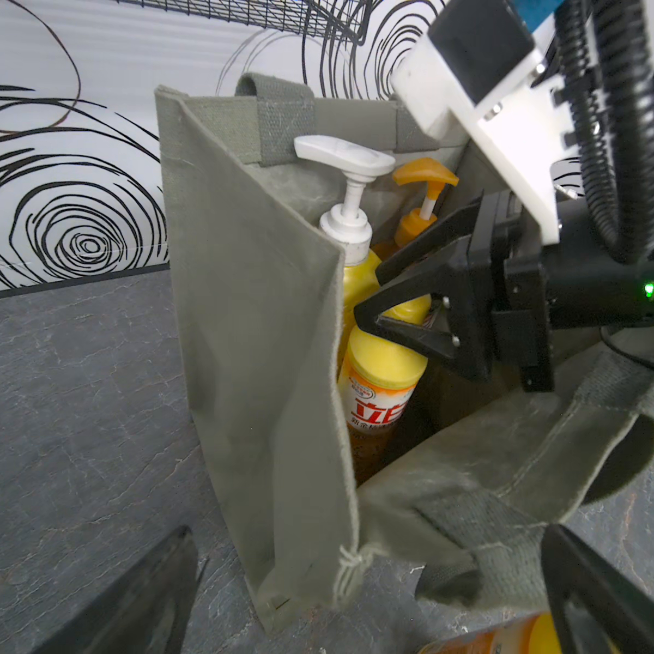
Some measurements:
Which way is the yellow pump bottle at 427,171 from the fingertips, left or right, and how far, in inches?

Right by 1.7 inches

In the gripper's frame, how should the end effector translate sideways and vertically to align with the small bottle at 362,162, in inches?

Left by 0.1 inches, then up by 2.9 inches

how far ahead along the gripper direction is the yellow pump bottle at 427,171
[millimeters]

215 millimeters

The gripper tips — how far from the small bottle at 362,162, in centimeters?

17.3 centimeters

